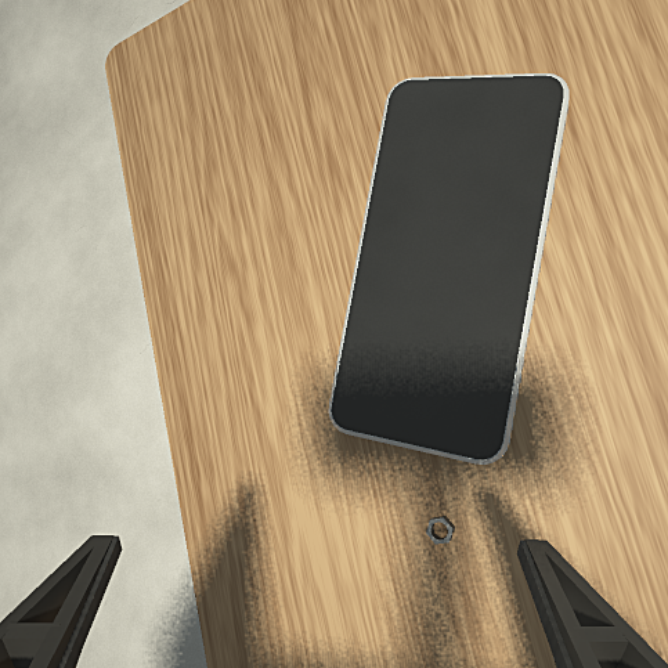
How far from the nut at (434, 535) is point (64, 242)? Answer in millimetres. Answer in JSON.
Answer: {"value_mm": 260}
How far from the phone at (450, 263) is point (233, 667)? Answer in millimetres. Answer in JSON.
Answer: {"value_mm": 205}
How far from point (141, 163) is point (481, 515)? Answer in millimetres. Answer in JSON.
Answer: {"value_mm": 251}
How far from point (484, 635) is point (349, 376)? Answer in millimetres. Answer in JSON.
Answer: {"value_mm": 115}
